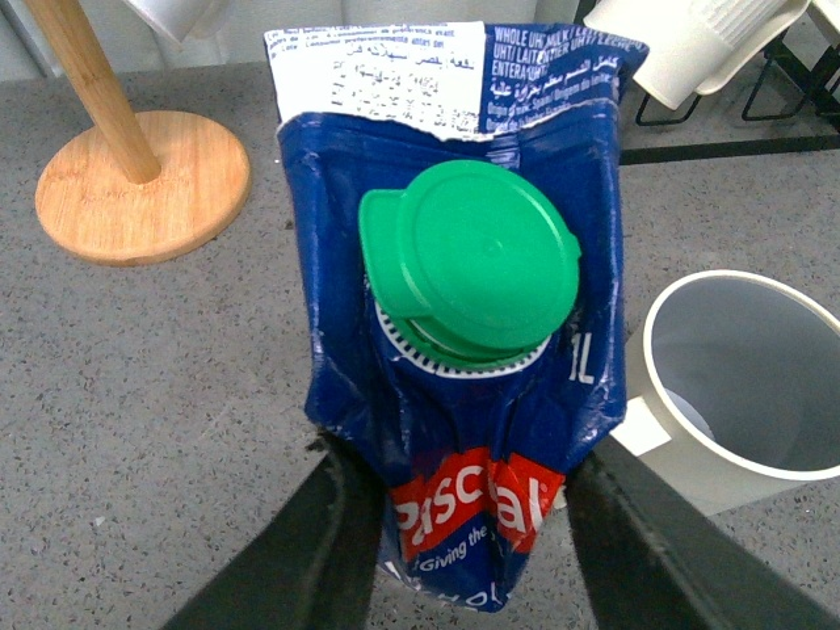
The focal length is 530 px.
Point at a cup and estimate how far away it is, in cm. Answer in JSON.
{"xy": [733, 419], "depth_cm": 24.9}
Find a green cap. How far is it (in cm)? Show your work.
Location: (470, 255)
Endpoints: (435, 166), (512, 361)
Span in pixels = sqrt((512 - 435)^2 + (361 - 166)^2) = 210 px
Physical span ≈ 3.0 cm
Depth = focal length * physical span / span in pixels = 530 * 3.0 / 210 = 7.6 cm
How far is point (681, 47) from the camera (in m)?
0.291
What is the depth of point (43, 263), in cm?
31.0
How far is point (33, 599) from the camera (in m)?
0.217
